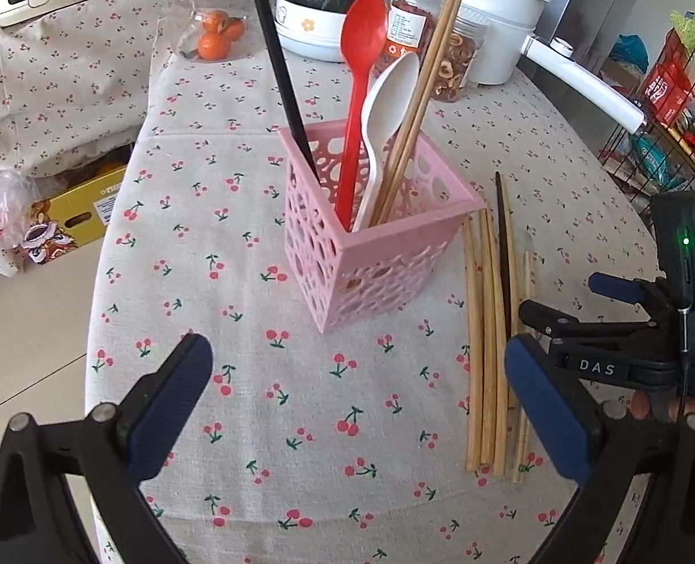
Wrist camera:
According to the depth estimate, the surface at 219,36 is 0.325 metres from the camera.
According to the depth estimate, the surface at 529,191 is 0.324 metres from the camera.
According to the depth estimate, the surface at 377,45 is 0.149 metres from the camera.
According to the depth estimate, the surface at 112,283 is 0.198 metres from the camera.
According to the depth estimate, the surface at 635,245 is 0.312 metres from the camera.
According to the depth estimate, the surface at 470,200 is 0.153 metres from the camera.
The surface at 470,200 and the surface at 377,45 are 0.094 metres apart.
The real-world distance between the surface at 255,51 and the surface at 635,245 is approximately 0.539 metres.
